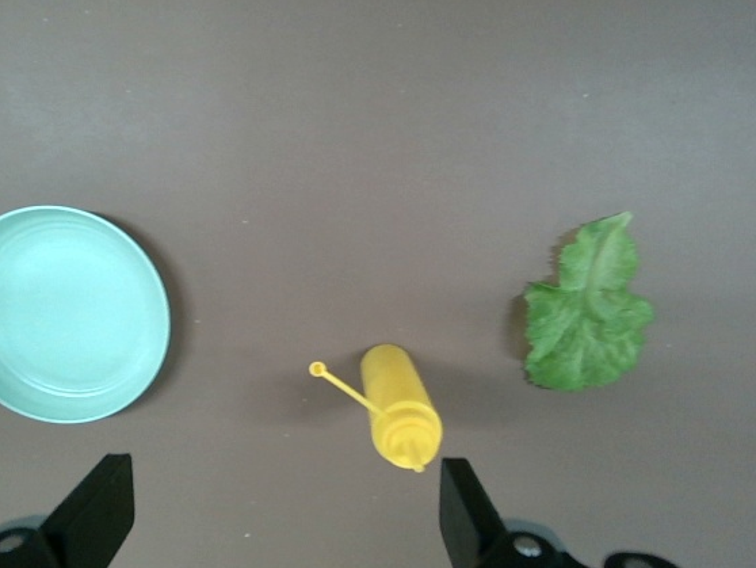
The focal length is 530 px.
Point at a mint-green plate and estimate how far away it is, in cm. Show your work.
Location: (56, 302)
Edge pixels: (56, 206), (56, 422)
Span in the image = 422 - 206 = 216 px
Physical span ~ 19.7 cm
Distance from the camera = focal length * physical span / span in the image = 530 * 19.7 / 216 = 48.3 cm
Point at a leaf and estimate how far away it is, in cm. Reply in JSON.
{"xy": [585, 320], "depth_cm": 47.4}
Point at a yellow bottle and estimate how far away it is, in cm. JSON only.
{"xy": [405, 419], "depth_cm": 34.9}
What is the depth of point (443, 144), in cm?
45.8
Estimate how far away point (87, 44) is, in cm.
44.6
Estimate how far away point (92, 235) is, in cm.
46.4
